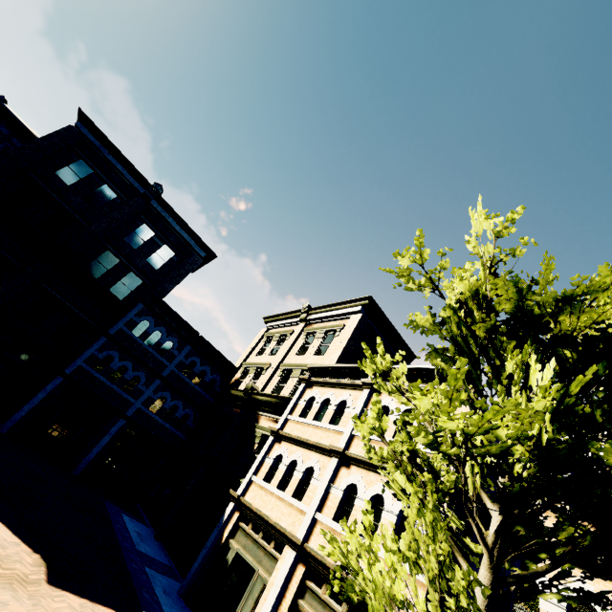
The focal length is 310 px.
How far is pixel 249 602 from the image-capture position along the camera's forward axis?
9.02m

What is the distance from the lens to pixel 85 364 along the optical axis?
1706 centimetres

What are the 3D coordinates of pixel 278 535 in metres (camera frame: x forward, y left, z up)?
(9.80, 0.87, -7.33)

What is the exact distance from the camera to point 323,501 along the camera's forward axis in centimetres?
972

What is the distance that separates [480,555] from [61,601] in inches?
353

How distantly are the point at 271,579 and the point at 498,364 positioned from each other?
9020mm

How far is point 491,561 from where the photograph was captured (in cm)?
445

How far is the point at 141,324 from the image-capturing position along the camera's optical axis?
63.4 ft

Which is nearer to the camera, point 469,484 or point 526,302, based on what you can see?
point 469,484

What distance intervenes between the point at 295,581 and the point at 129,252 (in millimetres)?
19491

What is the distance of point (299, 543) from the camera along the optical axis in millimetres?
8812

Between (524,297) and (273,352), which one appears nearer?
(524,297)

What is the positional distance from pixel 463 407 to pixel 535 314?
4.98 m

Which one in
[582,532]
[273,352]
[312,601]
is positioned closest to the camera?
[582,532]

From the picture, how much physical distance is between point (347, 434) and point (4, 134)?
27.7m

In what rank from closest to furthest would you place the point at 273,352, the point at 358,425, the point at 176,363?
1. the point at 358,425
2. the point at 176,363
3. the point at 273,352

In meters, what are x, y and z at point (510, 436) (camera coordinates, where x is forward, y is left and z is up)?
(3.56, -2.37, -1.52)

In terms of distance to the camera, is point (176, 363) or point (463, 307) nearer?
point (463, 307)

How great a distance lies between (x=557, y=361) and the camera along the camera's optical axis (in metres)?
5.04

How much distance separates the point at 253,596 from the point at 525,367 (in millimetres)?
10125

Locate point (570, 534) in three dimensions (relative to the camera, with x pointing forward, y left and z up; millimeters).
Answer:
(4332, -3743, -3229)

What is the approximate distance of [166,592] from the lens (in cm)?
1013

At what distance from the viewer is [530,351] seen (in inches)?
185
